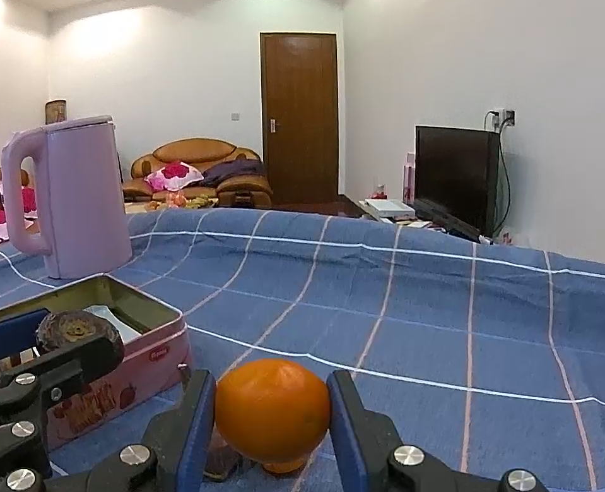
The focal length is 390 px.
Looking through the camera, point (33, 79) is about 333.0 centimetres away.
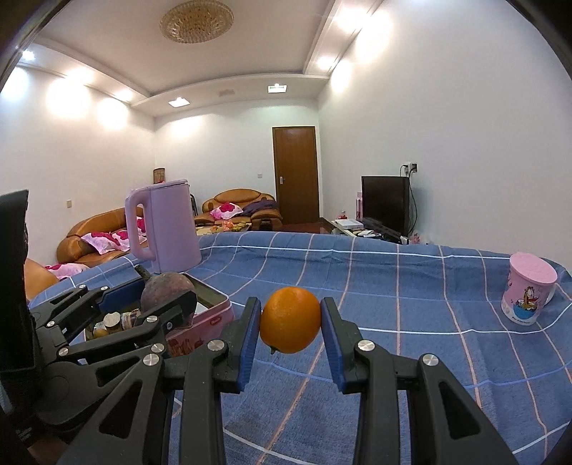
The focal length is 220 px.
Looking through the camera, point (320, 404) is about 15.9 centimetres away.
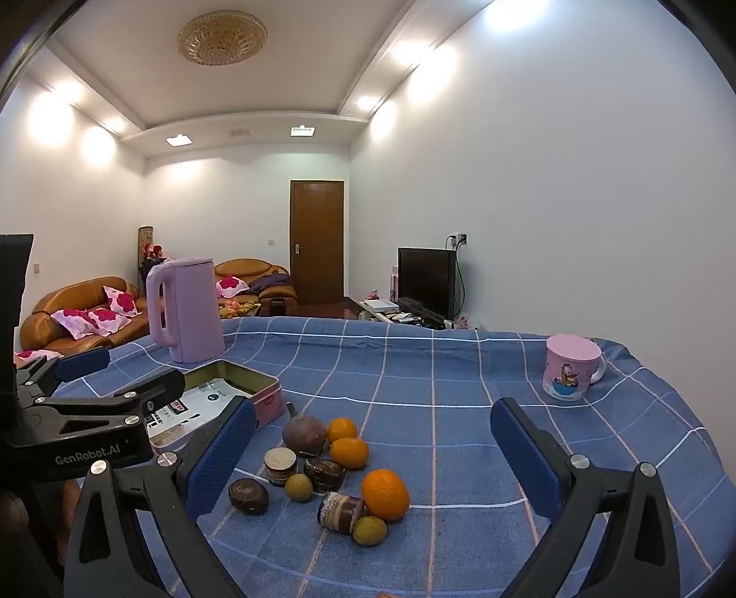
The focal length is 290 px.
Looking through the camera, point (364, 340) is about 55.2 centimetres away.
